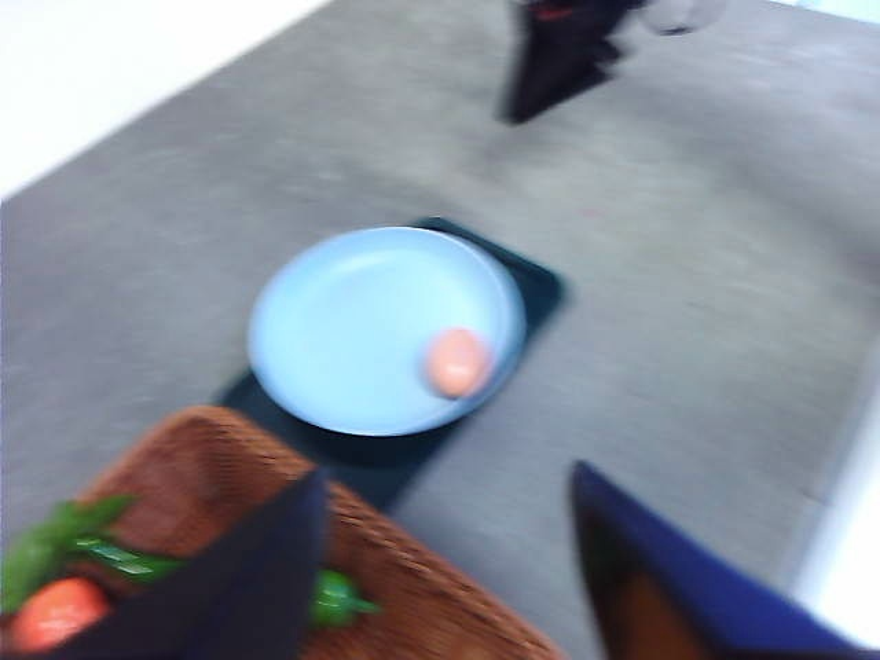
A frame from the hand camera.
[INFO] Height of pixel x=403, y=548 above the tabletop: 6.3 cm.
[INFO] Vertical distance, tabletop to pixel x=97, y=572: 5.3 cm.
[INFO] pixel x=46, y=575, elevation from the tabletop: 6.8 cm.
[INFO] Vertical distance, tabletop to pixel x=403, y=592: 4.1 cm.
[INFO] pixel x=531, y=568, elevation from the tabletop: 0.0 cm.
